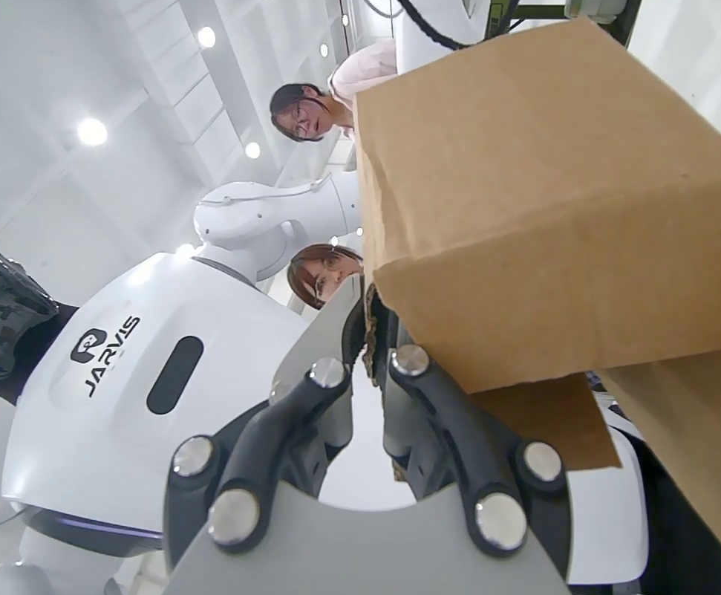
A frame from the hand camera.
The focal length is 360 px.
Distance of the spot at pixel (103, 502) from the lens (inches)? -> Approx. 11.2 inches.
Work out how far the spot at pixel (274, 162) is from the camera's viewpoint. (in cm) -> Approx. 521.7 centimeters.
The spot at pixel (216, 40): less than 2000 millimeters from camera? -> No.
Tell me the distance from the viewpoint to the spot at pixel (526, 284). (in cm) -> Approx. 7.1 centimeters.
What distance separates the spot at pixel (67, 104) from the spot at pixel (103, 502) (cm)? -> Approx. 440.9 centimeters.
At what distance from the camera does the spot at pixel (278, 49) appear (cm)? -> Approx. 488.1 centimeters.
